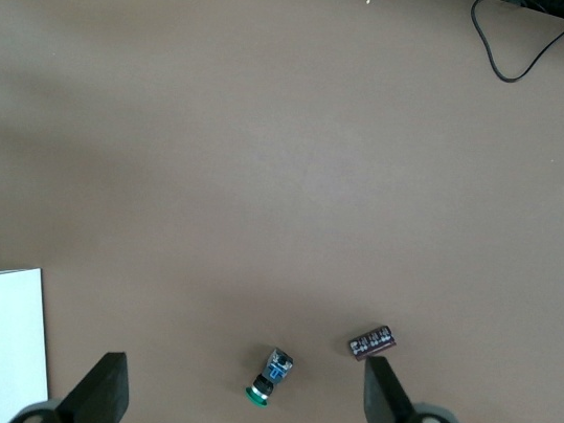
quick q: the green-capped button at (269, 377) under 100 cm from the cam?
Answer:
yes
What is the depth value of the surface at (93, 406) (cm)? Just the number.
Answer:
12.0
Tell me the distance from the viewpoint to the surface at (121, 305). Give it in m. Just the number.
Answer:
0.623
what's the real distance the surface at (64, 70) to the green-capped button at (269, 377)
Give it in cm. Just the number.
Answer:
56.5
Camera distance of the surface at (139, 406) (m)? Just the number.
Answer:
0.620
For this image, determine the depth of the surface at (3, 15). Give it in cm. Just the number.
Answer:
63.9
